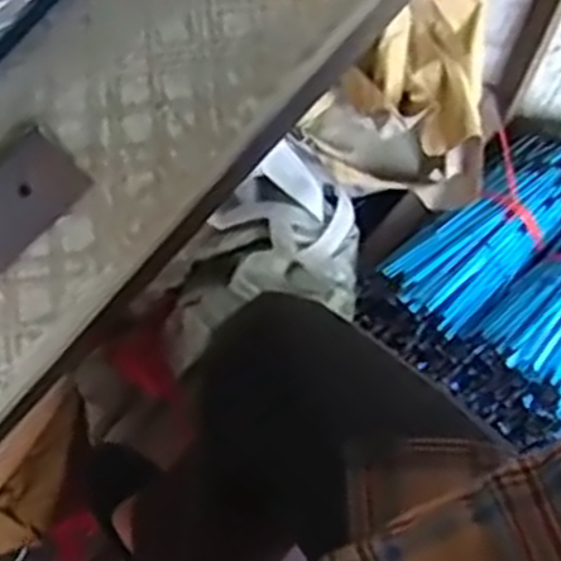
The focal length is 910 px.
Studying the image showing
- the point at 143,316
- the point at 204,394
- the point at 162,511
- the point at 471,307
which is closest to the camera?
the point at 204,394

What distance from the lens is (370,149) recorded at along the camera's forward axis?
1.028 m

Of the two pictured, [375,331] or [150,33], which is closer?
[150,33]

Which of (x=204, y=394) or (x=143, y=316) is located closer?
(x=204, y=394)

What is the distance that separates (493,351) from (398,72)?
11.91 inches

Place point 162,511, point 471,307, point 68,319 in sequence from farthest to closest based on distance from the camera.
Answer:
point 471,307
point 162,511
point 68,319

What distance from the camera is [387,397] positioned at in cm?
61.9

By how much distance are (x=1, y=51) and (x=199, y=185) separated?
11.9 cm

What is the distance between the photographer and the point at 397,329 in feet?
3.365

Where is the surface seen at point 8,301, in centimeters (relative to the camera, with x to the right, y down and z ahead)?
(-11.9, 0.9, 39.3)

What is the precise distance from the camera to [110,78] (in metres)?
0.429

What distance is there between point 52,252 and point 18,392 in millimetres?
63

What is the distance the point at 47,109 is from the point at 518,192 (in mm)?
696

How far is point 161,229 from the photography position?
0.406 m

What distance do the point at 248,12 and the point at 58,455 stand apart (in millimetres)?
770

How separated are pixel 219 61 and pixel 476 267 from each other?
0.612m

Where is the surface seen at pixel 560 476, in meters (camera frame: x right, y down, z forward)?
(0.113, 0.080, 0.374)

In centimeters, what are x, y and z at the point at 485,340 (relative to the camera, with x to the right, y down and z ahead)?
(21.4, 6.3, 96.5)

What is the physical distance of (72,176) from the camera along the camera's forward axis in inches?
15.94

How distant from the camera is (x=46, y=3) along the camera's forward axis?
441 mm

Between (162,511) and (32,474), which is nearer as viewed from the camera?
(162,511)

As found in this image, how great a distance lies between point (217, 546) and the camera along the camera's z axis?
0.786 metres

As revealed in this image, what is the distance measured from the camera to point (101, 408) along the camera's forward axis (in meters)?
1.073
